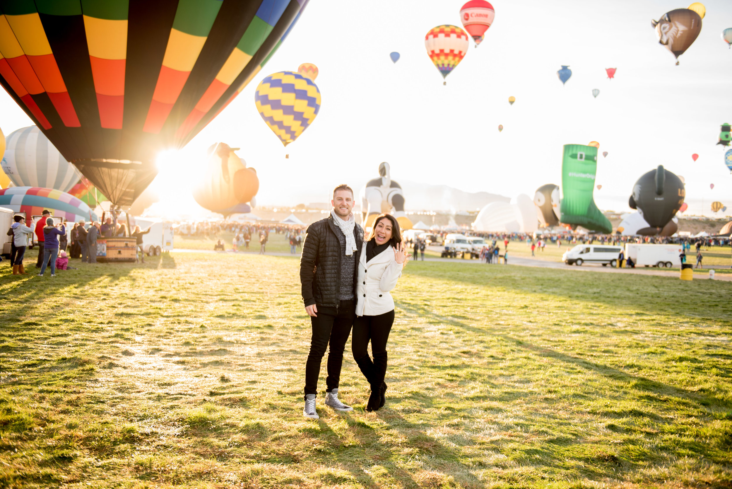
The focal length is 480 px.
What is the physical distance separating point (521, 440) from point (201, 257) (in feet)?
68.3

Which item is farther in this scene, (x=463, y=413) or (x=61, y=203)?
(x=61, y=203)

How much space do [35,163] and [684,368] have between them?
37.3 m

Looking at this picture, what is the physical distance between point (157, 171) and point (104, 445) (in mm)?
8794

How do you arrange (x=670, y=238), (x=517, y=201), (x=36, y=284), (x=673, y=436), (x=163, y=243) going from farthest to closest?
1. (x=517, y=201)
2. (x=670, y=238)
3. (x=163, y=243)
4. (x=36, y=284)
5. (x=673, y=436)

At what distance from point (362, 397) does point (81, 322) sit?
5028 mm

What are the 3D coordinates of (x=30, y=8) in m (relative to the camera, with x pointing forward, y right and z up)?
(7.45, -5.25, 3.69)

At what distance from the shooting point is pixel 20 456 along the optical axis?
2.97 metres

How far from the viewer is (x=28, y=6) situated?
292 inches

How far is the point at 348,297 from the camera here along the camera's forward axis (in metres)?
4.02

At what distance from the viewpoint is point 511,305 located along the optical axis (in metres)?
10.8

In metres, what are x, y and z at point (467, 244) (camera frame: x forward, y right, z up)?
(32.66, 6.94, -0.02)

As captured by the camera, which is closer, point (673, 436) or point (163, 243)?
point (673, 436)

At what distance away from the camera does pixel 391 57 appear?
35719 mm

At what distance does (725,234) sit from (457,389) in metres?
85.1

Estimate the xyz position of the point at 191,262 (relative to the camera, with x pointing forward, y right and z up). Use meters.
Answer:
(19.31, -7.05, -0.71)

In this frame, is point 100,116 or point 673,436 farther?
point 100,116

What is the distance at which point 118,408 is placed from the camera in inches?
153

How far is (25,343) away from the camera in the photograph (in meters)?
5.72

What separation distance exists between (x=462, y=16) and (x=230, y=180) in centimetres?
1871

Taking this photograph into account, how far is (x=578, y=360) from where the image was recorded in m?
6.04

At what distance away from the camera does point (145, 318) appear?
25.6 ft

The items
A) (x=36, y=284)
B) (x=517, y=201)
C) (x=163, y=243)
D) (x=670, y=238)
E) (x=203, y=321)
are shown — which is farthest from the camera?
(x=517, y=201)
